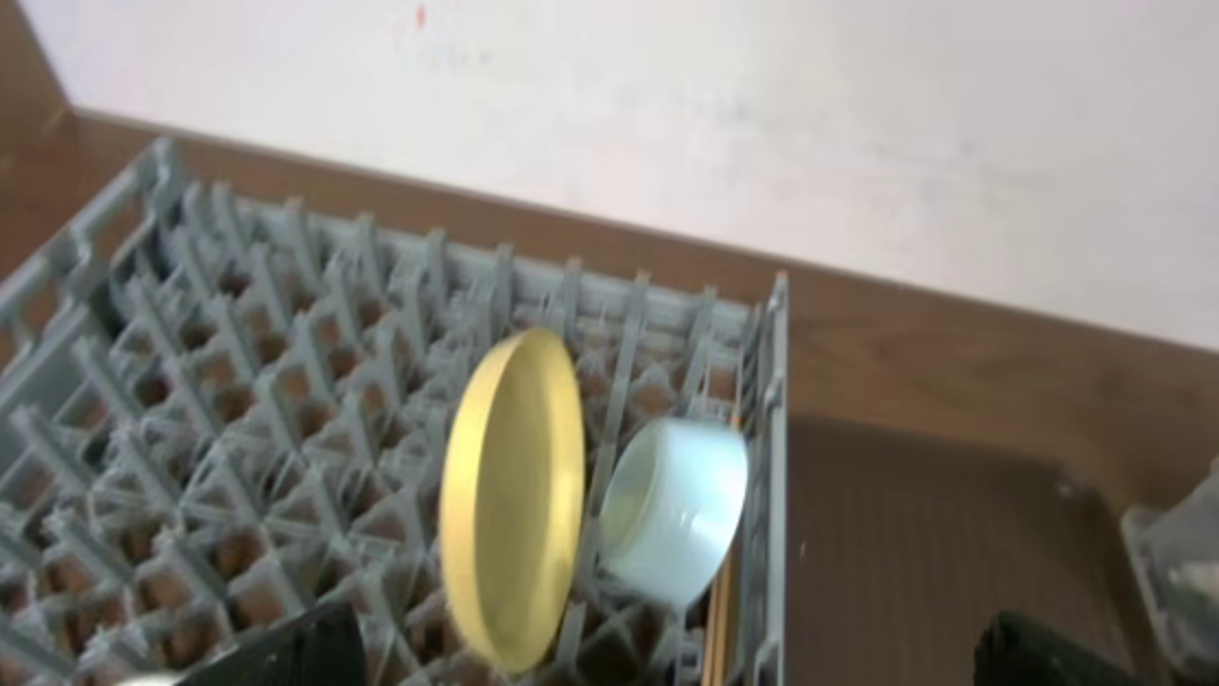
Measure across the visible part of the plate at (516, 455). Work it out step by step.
Real size ≈ 16.9 cm
Opposite edges: (492, 663), (531, 331)
Size in the image = √((531 - 492)² + (663 - 331)²) = 334 px
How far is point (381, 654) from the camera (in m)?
0.415
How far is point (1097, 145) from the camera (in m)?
0.610
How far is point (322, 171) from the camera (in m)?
0.688
